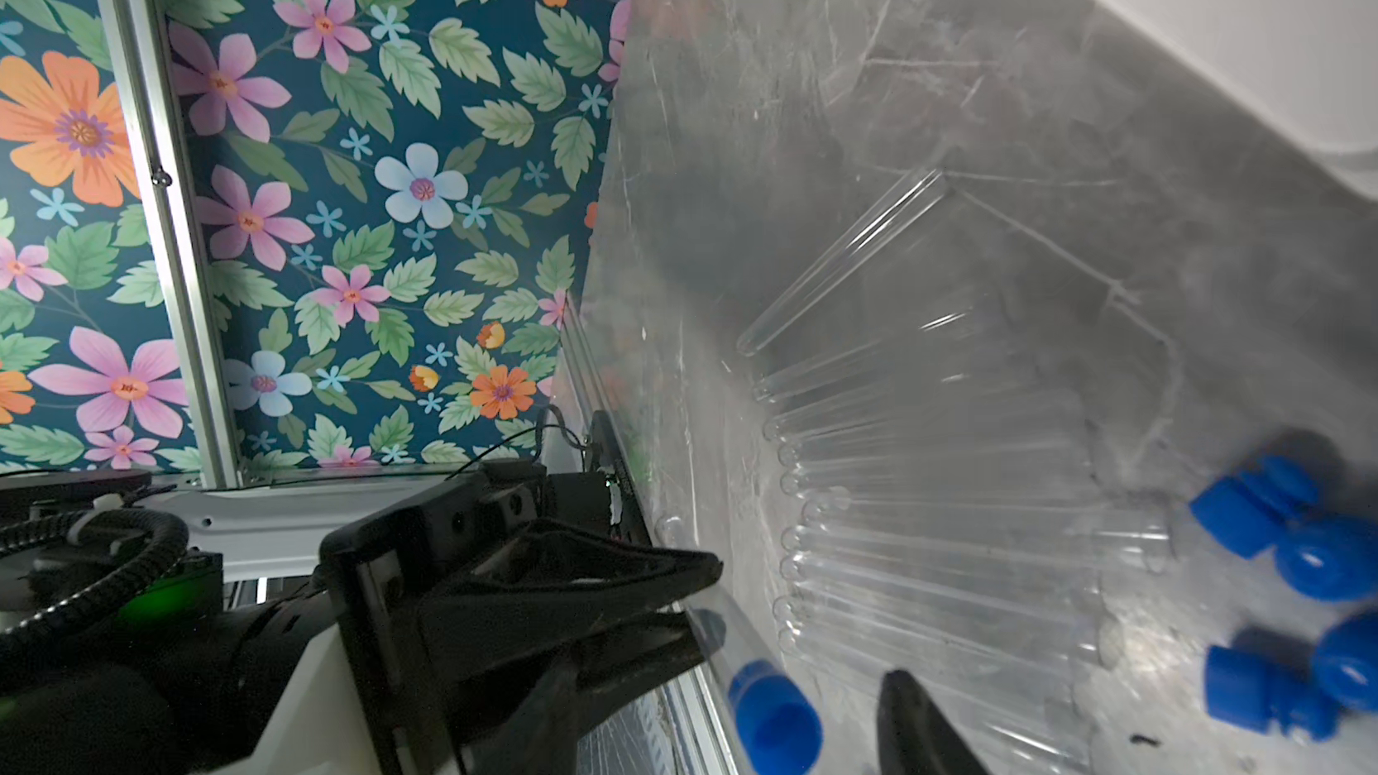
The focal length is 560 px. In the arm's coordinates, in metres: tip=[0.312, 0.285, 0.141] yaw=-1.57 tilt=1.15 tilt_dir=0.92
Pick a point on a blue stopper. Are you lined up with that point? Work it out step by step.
Blue stopper: at (1370, 682)
Where the gripper would land if lowered vertically: (1114, 610)
Offset right in the image ≈ 0.051 m
Offset up in the image ≈ 0.000 m
Image right, in the arm's axes = (cos(yaw), sin(yaw)) = (cos(-1.57), sin(-1.57)) = (0.001, -1.000)
Image up, in the arm's axes = (-sin(yaw), cos(yaw)) = (1.000, 0.001)
Move = offset right × image right + offset up × image up = 0.051 × (0.001, -1.000) + 0.000 × (1.000, 0.001) = (0.000, -0.051) m
New position = tip + move = (0.312, 0.285) + (0.000, -0.051) = (0.312, 0.234) m
Length of the move = √(0.000² + (-0.051)²) = 0.051 m
Lined up (within 0.02 m)? 0.051 ≥ 0.02, so no
